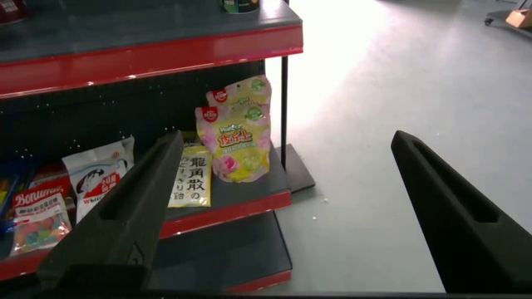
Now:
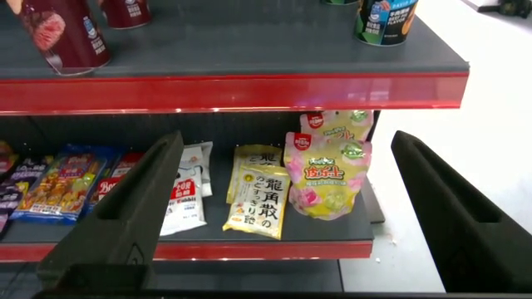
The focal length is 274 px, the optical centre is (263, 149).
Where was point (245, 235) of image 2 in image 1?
[177, 210]
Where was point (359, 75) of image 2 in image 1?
[221, 36]
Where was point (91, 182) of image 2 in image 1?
[4, 199]
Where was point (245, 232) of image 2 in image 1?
[177, 208]
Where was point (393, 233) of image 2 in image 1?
[324, 193]
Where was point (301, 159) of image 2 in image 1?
[213, 130]
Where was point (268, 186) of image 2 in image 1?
[193, 164]
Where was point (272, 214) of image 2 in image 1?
[199, 187]
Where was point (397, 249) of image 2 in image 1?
[329, 205]
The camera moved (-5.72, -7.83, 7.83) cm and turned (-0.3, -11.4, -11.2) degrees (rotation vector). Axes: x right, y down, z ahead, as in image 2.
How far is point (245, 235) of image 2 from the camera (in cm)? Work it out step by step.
Match in image 1: (177, 210)
Lens distortion: small
Without the rotation = (177, 210) rotated by (0.3, 11.4, 11.2) degrees = (224, 194)
Disparity in y = 194 - 235 = -41 px
Pixels from centre = 194 - 149 = 45 px
Depth = (focal length * move down - pixels from centre * move ahead) / disparity = (274 * (-7.83) - 45 * 7.83) / (-41) = (-2145.42 - 352.35) / (-41) = -2497.77 / (-41) = 60.9 cm
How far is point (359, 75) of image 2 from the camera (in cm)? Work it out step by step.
Match in image 1: (221, 36)
Lens distortion: small
Without the rotation = (221, 36) rotated by (0.3, 11.4, 11.2) degrees = (298, 34)
Disparity in x = 298 - 359 = -61 px
Pixels from centre = 298 - 263 = 35 px
Depth = (focal length * move right - pixels from centre * move ahead) / disparity = (274 * (-5.72) - 35 * 7.83) / (-61) = (-1567.28 - 274.05) / (-61) = -1841.33 / (-61) = 30.2 cm
